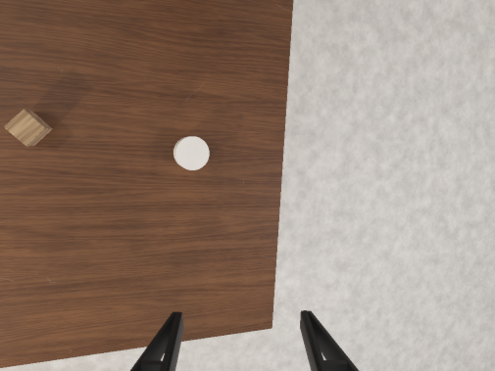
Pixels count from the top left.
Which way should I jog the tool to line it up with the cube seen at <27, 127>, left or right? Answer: The answer is left.
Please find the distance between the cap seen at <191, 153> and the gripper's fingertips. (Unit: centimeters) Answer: Roughly 22.4 centimeters.
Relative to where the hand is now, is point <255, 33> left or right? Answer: Right, judging by the image.
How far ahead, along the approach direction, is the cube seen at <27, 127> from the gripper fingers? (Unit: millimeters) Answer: About 174 millimeters, forward only.
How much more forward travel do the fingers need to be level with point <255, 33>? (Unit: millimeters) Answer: Around 289 millimeters to go.
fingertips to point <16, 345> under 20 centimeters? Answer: no
